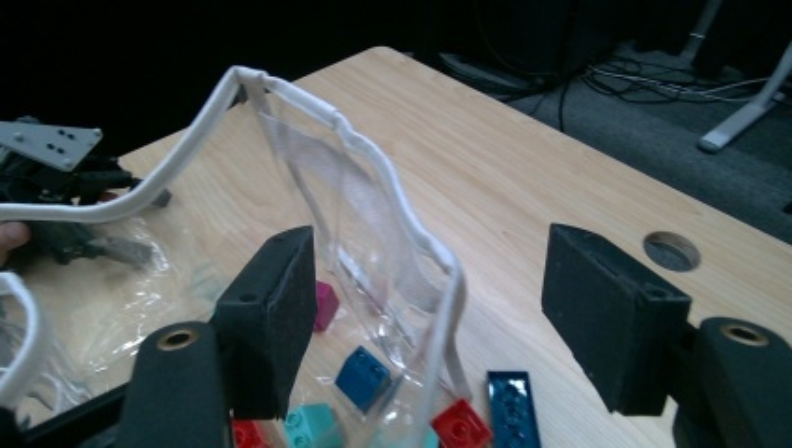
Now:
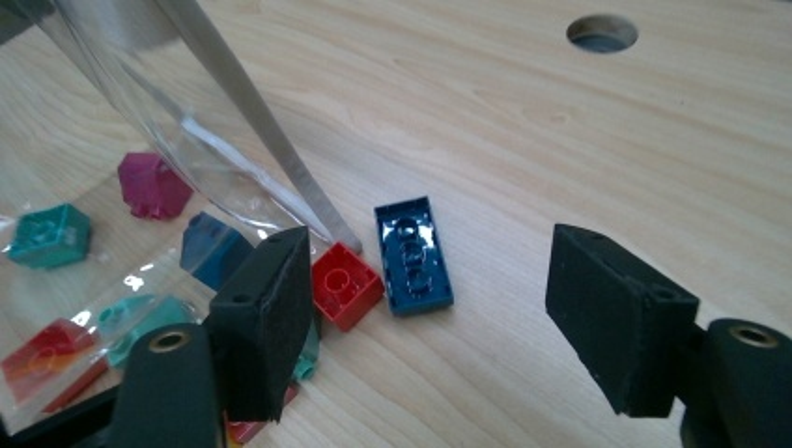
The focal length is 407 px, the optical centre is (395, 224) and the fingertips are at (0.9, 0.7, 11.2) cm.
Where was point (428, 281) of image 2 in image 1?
[525, 445]
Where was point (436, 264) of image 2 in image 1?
[531, 430]
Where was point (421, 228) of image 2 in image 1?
[521, 396]
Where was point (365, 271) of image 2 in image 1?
[479, 425]
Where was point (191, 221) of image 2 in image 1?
[353, 353]
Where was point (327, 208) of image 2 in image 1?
[458, 369]
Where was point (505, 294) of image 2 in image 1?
out of view
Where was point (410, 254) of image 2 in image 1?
[511, 417]
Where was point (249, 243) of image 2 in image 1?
[390, 377]
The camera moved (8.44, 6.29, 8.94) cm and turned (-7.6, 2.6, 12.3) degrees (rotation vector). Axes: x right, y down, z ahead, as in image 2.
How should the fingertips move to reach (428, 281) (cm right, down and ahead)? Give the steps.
In image 1: (525, 445)
Lens distortion: small
Without the rotation = (525, 445) rotated by (7.6, -2.6, -12.3) degrees = (534, 349)
Shift in x = 534 - 428 = 106 px
Pixels from centre = 534 - 395 = 139 px
Depth = (focal length * move right - pixels from centre * move ahead) / shift = (407 * 8.44 - 139 * 8.94) / 106 = (3435.08 - 1242.66) / 106 = 2192.42 / 106 = 20.7 cm
Right of the camera = (x - centre x) * depth / focal length = (428 - 395) * 20.7 / 407 = 1.7 cm
Down from the camera = (y - centre y) * depth / focal length = (281 - 224) * 20.7 / 407 = 2.9 cm
From the fingertips = (right, down, depth) - fingertips = (1.7, 2.9, 20.7) - (0.9, 0.7, 11.2) = (0.8, 2.2, 9.5) cm
Is that point where the fingertips would close? no
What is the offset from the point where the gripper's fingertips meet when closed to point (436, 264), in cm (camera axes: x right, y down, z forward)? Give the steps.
In image 1: (531, 430)
Lens distortion: small
Without the rotation = (531, 430) rotated by (7.6, -2.6, -12.3) degrees = (537, 335)
Shift in x = 537 - 436 = 101 px
Pixels from centre = 537 - 395 = 142 px
Depth = (focal length * move right - pixels from centre * move ahead) / shift = (407 * 8.44 - 142 * 8.94) / 101 = (3435.08 - 1269.48) / 101 = 2165.6 / 101 = 21.4 cm
Right of the camera = (x - centre x) * depth / focal length = (436 - 395) * 21.4 / 407 = 2.2 cm
Down from the camera = (y - centre y) * depth / focal length = (264 - 224) * 21.4 / 407 = 2.1 cm
From the fingertips = (right, down, depth) - fingertips = (2.2, 2.1, 21.4) - (0.9, 0.7, 11.2) = (1.3, 1.4, 10.2) cm
Is that point where the fingertips would close? no
